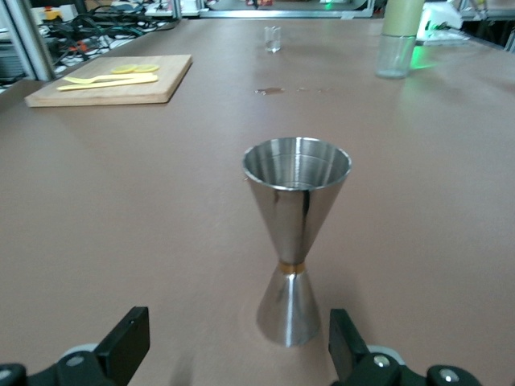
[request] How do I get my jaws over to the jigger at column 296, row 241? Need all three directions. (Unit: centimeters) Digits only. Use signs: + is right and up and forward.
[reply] 2.8, 4.2, -1.4
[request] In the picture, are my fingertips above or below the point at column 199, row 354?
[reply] above
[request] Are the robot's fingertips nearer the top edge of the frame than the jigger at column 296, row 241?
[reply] no
